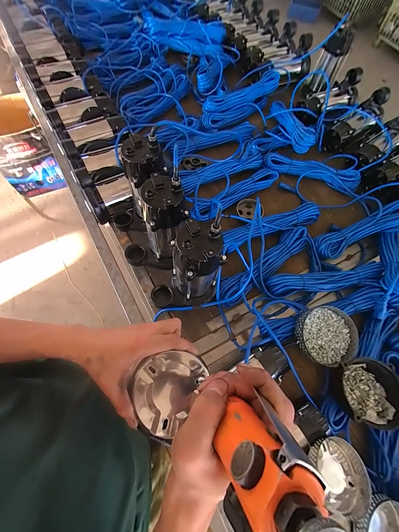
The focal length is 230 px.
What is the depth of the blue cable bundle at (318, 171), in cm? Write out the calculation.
Opposite edges: (264, 160), (359, 183)
Physical span ≈ 35.1 cm
Span in pixels = √((359 - 264)² + (183 - 160)²) = 98 px
Distance = focal length · physical span / span in pixels = 230 · 35.1 / 98 = 82.4 cm
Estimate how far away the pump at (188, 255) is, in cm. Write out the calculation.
Opposite edges: (219, 213), (180, 307)
Physical span ≈ 21.4 cm
Span in pixels = √((219 - 180)² + (307 - 213)²) = 102 px
Distance = focal length · physical span / span in pixels = 230 · 21.4 / 102 = 48.3 cm
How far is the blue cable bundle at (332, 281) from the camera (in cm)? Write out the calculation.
Opposite edges: (266, 287), (381, 273)
Physical span ≈ 31.7 cm
Span in pixels = √((381 - 266)² + (287 - 273)²) = 116 px
Distance = focal length · physical span / span in pixels = 230 · 31.7 / 116 = 62.9 cm
